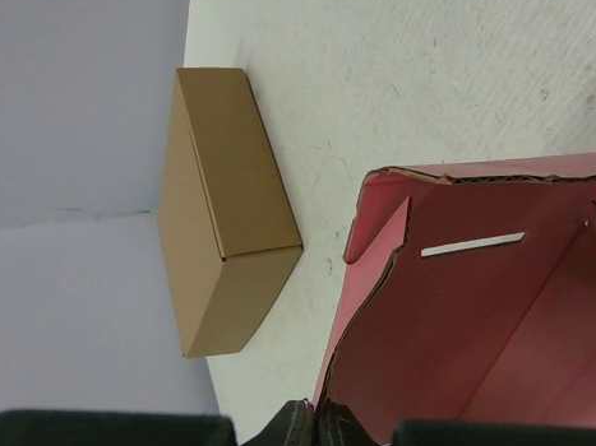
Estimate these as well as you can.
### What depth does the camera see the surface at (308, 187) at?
35.5 centimeters

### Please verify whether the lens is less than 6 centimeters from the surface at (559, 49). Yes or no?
no

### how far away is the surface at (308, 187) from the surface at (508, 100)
19.3 centimeters

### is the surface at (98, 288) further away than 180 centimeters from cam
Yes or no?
no

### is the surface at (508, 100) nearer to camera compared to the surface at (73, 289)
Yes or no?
yes

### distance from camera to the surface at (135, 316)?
79.0 centimeters

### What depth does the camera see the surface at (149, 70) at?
62.1 centimeters

